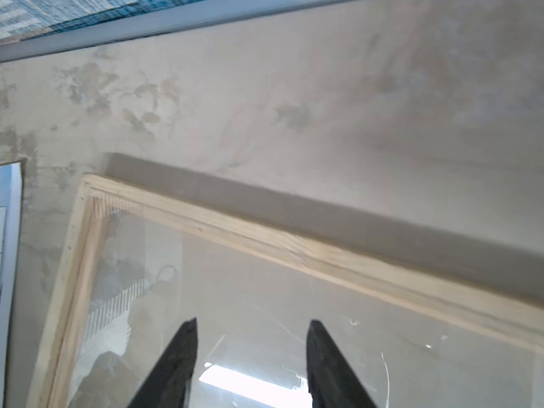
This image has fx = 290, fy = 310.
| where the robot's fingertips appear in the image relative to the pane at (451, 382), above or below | above |
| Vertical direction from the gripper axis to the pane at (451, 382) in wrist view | down |
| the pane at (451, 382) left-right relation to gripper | right |
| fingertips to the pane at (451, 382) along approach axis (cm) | 2.0 |
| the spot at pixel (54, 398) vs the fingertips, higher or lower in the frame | lower |
